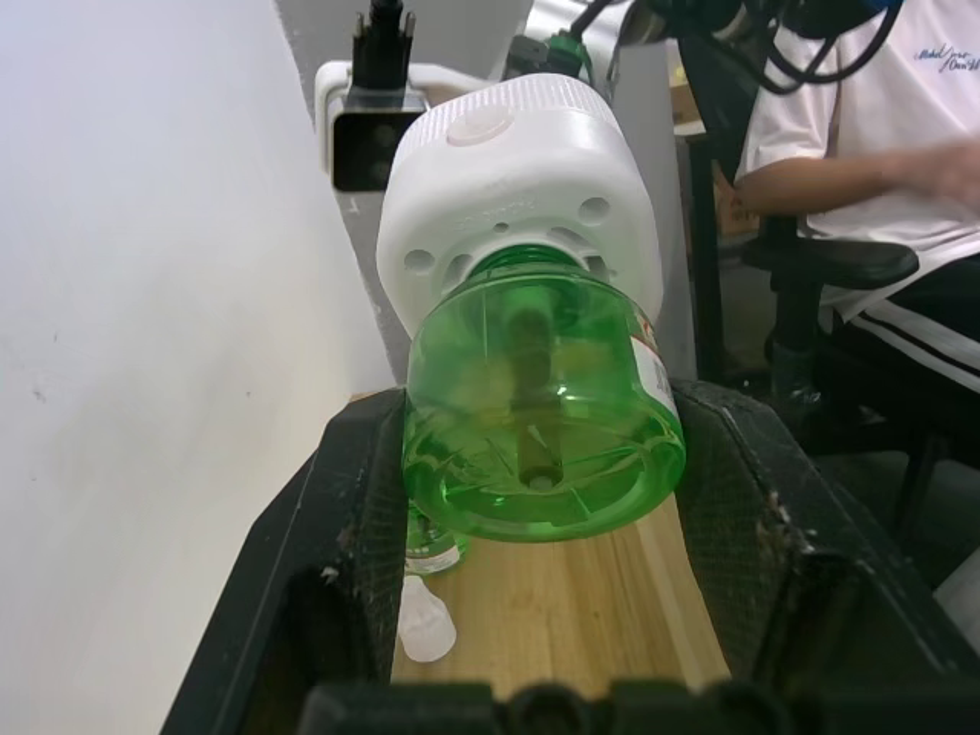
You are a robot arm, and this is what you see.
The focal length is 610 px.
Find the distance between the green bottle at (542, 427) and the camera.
It's roughly 0.081 m from the lens.

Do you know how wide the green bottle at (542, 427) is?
It measures about 0.038 m.

